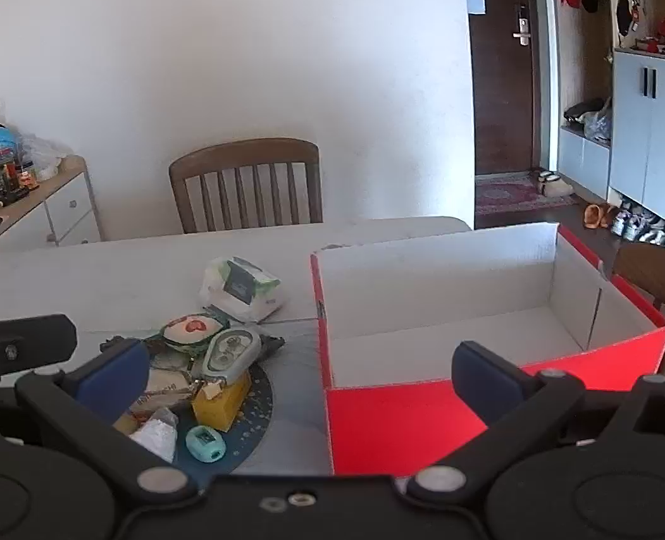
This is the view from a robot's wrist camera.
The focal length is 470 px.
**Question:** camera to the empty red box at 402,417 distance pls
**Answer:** around 0.31 meters

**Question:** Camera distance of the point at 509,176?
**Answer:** around 3.15 meters

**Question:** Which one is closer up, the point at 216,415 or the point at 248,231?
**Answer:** the point at 216,415

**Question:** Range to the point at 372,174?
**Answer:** around 1.49 meters

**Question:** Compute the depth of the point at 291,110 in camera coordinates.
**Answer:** around 1.38 meters

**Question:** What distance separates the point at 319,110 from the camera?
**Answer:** around 1.38 meters

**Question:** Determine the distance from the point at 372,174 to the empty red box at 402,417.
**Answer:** around 1.25 meters

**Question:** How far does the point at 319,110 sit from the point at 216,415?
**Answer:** around 1.16 meters

